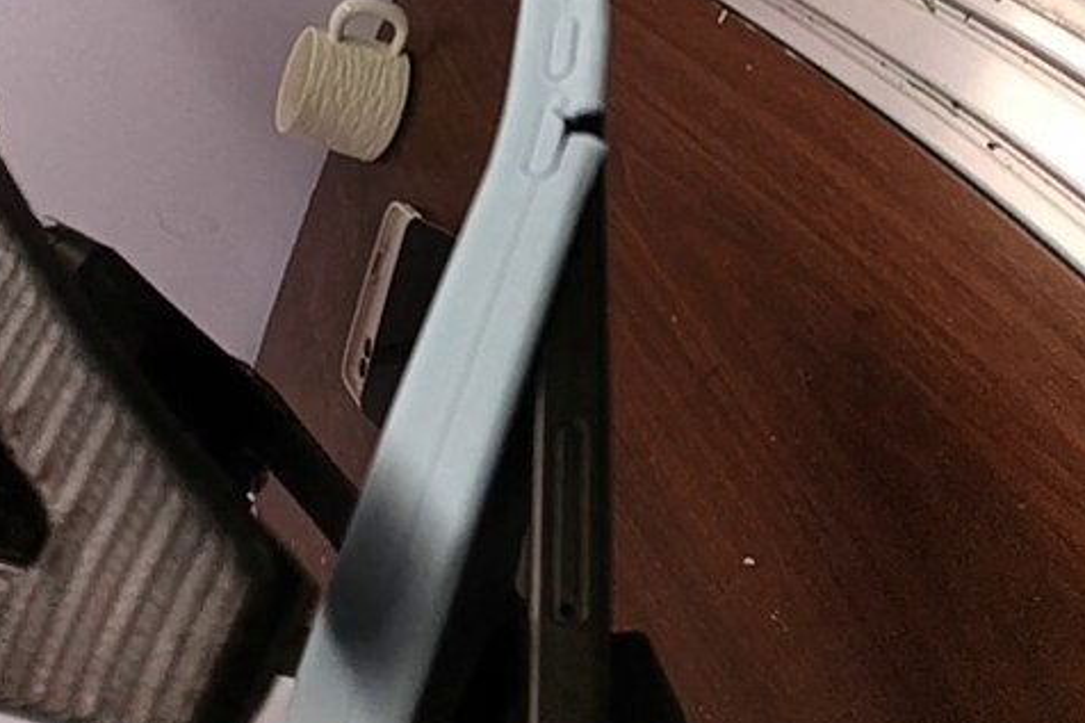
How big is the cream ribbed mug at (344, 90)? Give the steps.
Real size: about 11.9 cm
Opposite edges: (326, 144), (374, 1)
Apparent size = sqrt((374 - 326)^2 + (144 - 1)^2) = 151 px
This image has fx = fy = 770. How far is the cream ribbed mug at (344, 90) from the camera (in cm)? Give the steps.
Depth = focal length * real size / apparent size = 770 * 11.9 / 151 = 60.7 cm
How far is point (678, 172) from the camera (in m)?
0.34
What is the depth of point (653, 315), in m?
0.33
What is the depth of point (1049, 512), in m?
0.18
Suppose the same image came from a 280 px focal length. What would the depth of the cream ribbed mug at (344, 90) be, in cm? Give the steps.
Depth = focal length * real size / apparent size = 280 * 11.9 / 151 = 22.1 cm
